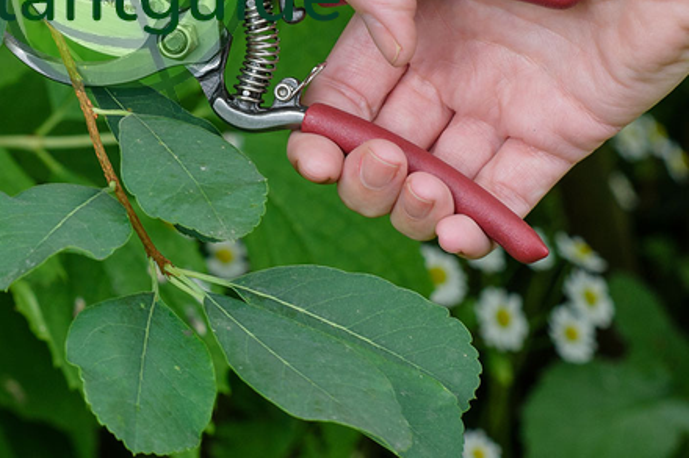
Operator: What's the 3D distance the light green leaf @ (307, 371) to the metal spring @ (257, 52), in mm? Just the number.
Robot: 145
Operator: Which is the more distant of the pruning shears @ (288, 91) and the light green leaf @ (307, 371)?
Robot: pruning shears
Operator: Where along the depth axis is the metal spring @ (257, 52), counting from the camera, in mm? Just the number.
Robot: 502
